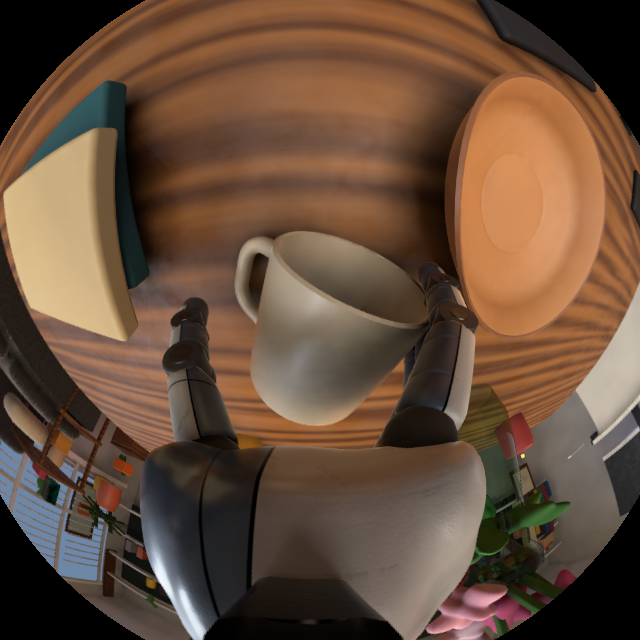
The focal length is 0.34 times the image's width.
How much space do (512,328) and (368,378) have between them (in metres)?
0.14

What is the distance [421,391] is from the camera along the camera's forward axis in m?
0.05

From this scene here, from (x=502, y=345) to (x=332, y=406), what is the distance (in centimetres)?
25.1

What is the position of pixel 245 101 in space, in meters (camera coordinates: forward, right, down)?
(0.082, -0.046, -0.135)

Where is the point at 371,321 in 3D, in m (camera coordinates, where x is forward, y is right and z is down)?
(0.073, 0.017, 0.001)

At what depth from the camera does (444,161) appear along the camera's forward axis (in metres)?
0.10

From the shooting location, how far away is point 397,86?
0.07m

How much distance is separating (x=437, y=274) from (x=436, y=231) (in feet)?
0.20

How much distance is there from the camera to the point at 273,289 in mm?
89

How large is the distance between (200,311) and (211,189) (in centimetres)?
8.2

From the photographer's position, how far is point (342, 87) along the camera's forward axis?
7.9 cm

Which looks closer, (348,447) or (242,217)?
(242,217)

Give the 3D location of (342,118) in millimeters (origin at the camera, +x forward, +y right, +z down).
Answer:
(93, 14, -122)

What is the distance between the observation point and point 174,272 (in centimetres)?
15.1

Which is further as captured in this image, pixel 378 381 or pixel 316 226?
pixel 316 226

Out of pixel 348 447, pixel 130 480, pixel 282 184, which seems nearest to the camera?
pixel 282 184

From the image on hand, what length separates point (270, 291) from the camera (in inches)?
3.61

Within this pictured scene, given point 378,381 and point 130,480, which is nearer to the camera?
point 378,381

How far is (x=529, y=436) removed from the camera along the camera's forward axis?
31.8 centimetres

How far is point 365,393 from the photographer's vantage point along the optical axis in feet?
0.36

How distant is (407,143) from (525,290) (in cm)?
16.6

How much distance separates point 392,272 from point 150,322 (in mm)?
230

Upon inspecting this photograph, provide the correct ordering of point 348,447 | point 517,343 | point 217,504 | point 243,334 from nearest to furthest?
1. point 217,504
2. point 243,334
3. point 517,343
4. point 348,447
